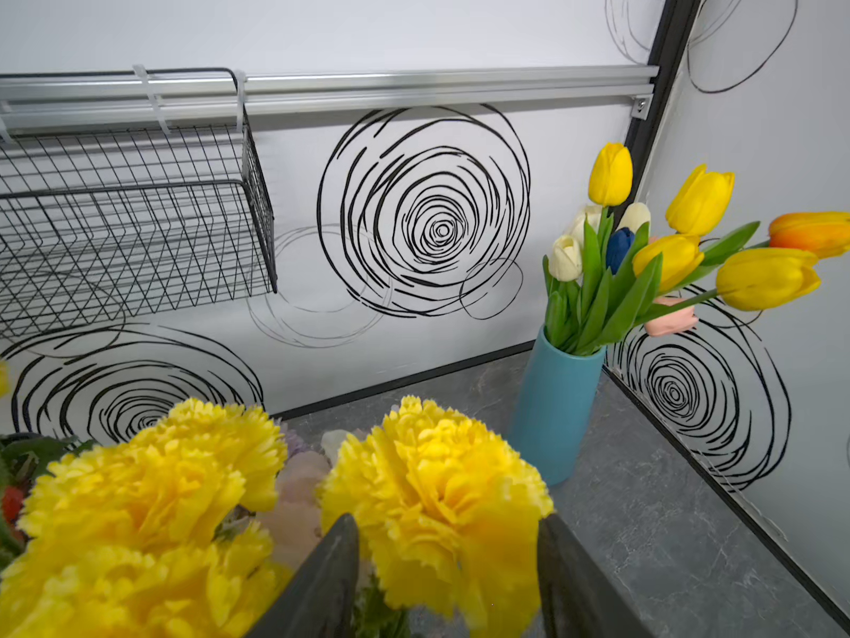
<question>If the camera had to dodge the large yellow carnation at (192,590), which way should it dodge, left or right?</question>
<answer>right</answer>
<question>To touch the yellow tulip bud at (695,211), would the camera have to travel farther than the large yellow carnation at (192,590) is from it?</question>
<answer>yes</answer>
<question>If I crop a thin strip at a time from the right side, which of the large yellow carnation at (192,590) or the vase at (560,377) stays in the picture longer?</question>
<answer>the large yellow carnation</answer>
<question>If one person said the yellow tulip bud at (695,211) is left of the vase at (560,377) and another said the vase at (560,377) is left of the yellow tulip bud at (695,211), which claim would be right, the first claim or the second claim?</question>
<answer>the second claim</answer>
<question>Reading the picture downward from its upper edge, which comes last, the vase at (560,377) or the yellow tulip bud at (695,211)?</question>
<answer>the vase</answer>
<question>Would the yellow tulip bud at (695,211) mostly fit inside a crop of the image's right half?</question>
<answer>yes</answer>
